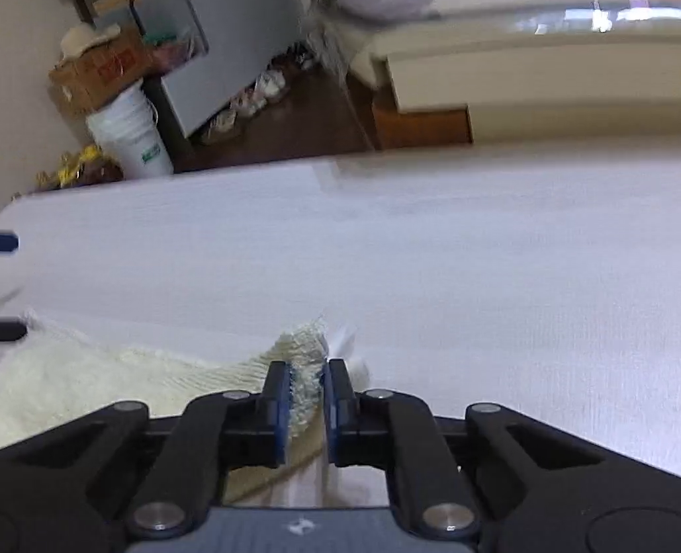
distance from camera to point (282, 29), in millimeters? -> Looks like 2953 millimeters.
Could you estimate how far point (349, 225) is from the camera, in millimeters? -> Point (349, 225) sits about 297 millimeters away.
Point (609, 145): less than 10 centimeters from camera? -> no
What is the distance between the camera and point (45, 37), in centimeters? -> Roughly 176.3 centimeters from the viewpoint.
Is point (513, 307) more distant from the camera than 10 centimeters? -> yes
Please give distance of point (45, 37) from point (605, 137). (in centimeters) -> About 233.6 centimeters.
